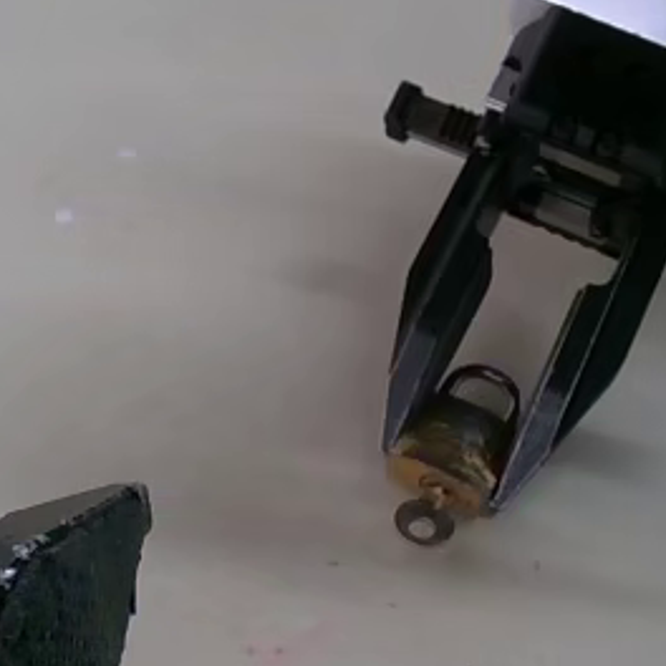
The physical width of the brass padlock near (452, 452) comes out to 0.022 metres.
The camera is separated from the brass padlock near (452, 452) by 0.203 metres.
